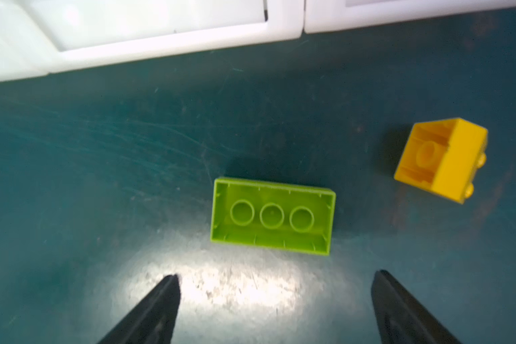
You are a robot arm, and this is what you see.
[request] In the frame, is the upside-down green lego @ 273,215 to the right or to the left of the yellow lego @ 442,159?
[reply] left
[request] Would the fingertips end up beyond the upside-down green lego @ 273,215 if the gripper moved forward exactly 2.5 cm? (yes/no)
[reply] no
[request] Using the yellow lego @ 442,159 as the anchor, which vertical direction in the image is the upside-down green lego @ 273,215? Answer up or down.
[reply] down
